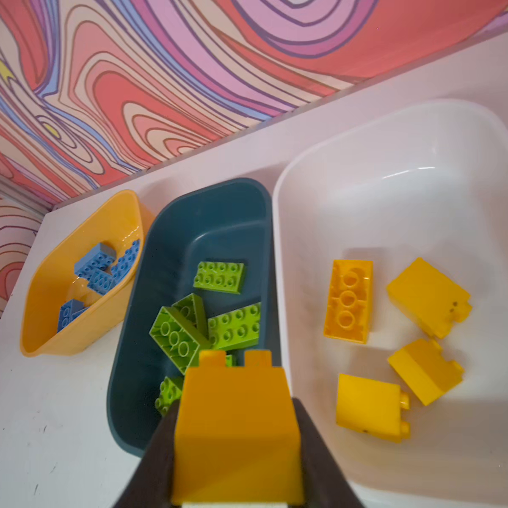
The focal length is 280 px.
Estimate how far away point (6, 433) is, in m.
0.45
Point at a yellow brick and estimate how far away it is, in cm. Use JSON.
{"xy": [371, 403], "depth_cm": 19.0}
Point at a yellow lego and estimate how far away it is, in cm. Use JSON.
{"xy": [238, 440], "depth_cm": 7.0}
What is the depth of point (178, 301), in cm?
35.5
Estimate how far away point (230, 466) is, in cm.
6.9
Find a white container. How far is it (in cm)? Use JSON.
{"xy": [421, 184], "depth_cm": 25.9}
